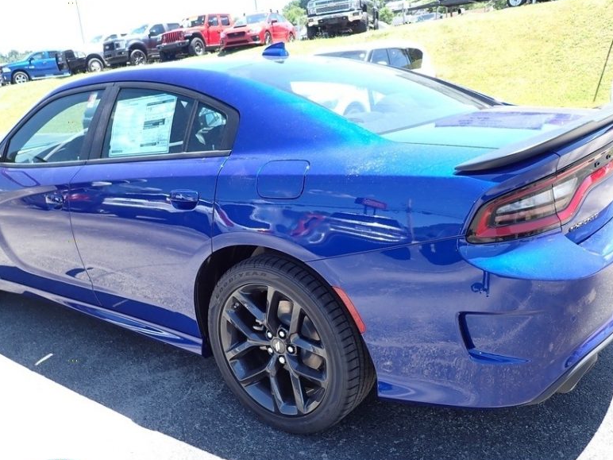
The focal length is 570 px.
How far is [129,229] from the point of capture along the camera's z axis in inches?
109

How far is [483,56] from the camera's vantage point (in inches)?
689

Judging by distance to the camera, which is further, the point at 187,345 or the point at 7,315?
the point at 7,315

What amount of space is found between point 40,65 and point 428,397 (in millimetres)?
33024

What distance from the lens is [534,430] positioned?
2353 mm

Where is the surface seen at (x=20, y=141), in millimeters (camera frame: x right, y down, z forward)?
(-1832, -564, 3639)

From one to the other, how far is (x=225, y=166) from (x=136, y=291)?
0.91m

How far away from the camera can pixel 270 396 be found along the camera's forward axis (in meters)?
2.52

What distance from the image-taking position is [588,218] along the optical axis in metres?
2.09

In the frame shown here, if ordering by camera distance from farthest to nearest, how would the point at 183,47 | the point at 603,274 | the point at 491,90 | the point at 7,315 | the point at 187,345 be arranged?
the point at 183,47
the point at 491,90
the point at 7,315
the point at 187,345
the point at 603,274

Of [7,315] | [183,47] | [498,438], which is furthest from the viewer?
[183,47]

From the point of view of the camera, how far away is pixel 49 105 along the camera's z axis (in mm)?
3512

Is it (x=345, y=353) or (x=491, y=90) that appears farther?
(x=491, y=90)

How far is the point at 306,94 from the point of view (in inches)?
101

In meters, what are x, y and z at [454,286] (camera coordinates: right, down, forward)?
(0.48, 0.18, 1.88)

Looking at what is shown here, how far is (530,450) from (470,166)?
1.18 metres

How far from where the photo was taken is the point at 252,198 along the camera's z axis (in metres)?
2.29

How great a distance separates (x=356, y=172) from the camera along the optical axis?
208 cm

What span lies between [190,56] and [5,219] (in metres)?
24.3

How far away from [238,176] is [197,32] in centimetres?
2476

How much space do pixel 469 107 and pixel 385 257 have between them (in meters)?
1.27

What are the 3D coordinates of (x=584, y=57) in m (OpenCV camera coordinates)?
(7.33, -4.55, 15.53)

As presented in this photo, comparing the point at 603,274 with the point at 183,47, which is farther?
the point at 183,47
